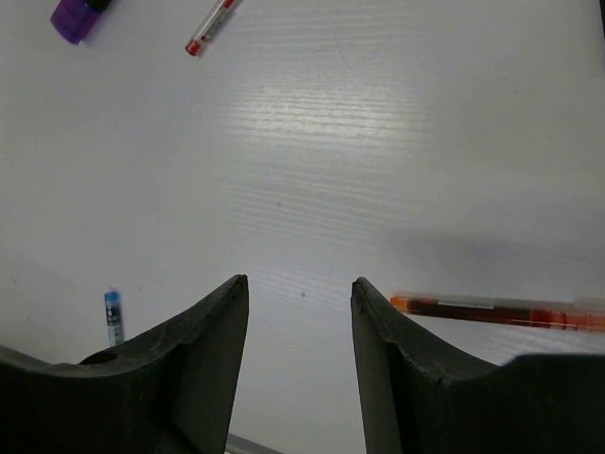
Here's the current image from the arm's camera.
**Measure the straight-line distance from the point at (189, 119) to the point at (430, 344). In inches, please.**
9.5 in

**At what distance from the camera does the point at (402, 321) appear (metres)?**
0.099 m

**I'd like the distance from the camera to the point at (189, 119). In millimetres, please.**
280 mm

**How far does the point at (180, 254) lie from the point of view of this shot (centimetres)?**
30.9 cm

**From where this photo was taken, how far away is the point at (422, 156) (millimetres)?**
223 mm

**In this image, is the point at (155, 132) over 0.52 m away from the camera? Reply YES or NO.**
NO

